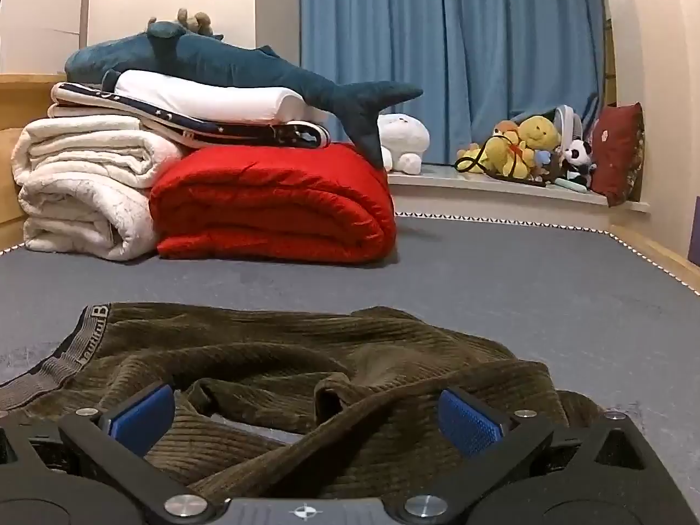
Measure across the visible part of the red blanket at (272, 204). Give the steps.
Physical size ~ 26.2 cm
Edge pixels: (272, 147), (272, 258)
Apparent size = 258 - 147 = 111 px
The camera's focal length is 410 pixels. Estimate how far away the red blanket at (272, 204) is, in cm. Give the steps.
Depth = focal length * physical size / apparent size = 410 * 26.2 / 111 = 96.8 cm
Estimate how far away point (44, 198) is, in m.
1.028
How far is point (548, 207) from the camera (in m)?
1.262
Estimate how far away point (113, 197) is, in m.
0.961
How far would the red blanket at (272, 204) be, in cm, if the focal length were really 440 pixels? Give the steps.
Depth = focal length * physical size / apparent size = 440 * 26.2 / 111 = 103.9 cm
